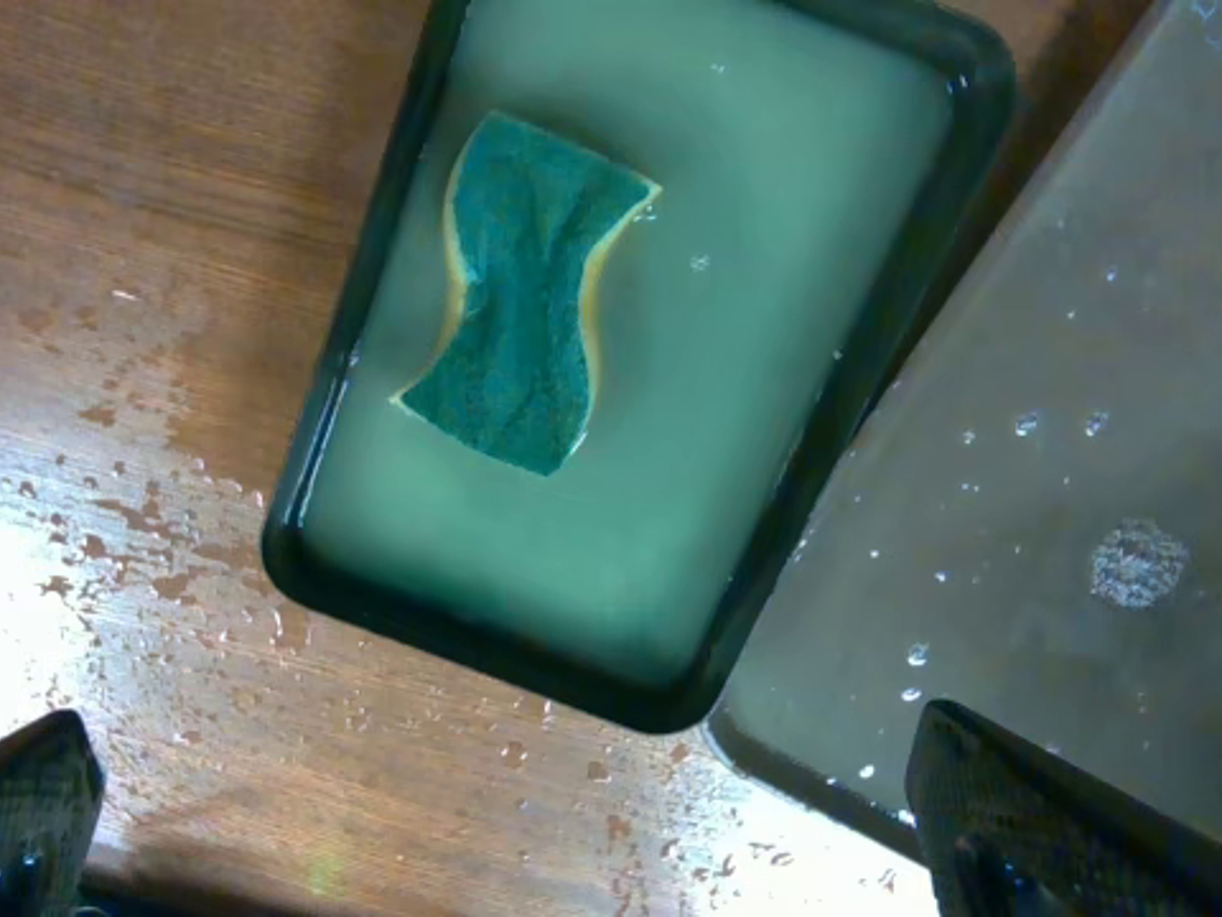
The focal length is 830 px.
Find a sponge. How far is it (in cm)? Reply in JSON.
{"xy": [543, 202], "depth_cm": 28.8}
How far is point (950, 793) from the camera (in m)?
0.086
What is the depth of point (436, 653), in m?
0.348
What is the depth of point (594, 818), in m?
0.378
